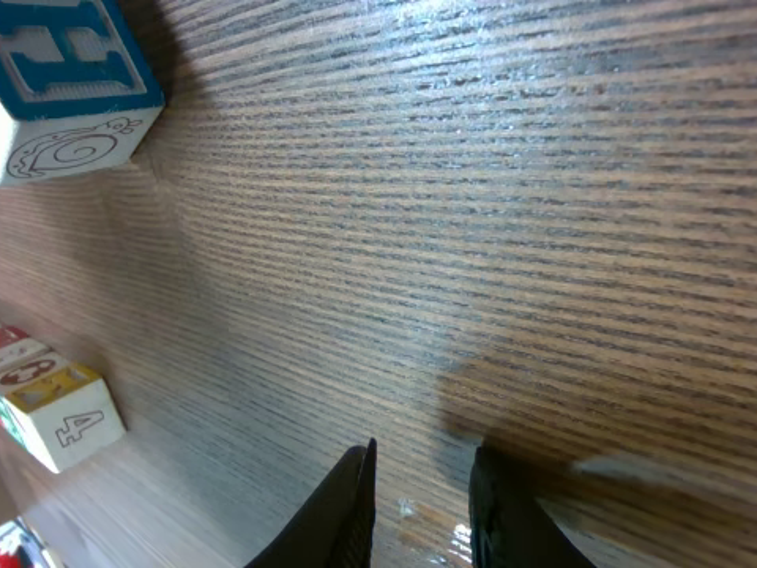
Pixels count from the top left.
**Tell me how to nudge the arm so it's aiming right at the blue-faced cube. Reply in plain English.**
To aim the arm at the blue-faced cube, jog it 7.1 cm left and 6.5 cm up.

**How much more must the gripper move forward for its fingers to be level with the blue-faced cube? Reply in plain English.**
The forward offset of the blue-faced cube from the gripper's fingertips along the gripper's pointing direction is 2.9 cm.

